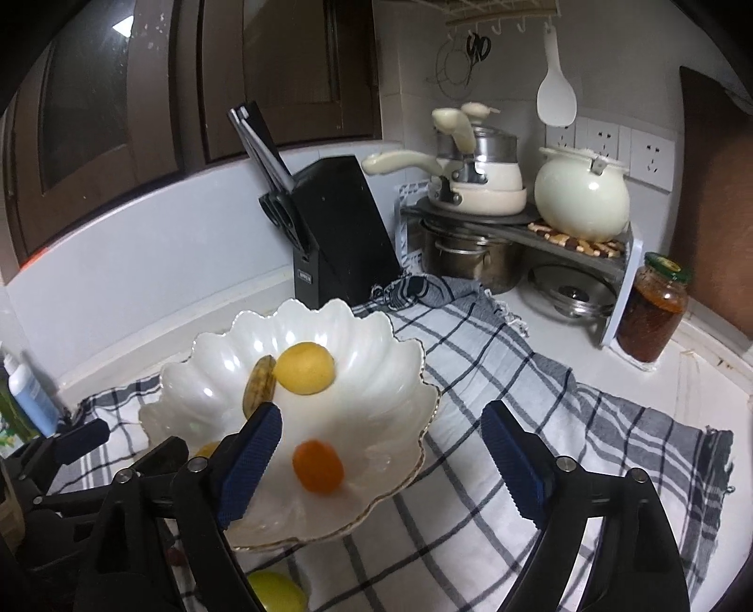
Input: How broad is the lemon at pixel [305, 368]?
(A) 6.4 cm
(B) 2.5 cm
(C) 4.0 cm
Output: A
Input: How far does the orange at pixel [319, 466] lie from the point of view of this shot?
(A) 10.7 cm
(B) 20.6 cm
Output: B
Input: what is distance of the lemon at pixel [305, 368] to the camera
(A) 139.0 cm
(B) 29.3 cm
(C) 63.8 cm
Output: B
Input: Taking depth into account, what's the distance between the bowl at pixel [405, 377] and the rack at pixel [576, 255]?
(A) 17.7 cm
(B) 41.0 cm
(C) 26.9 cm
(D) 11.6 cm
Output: C
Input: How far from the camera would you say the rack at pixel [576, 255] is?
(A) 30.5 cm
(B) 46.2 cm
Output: A
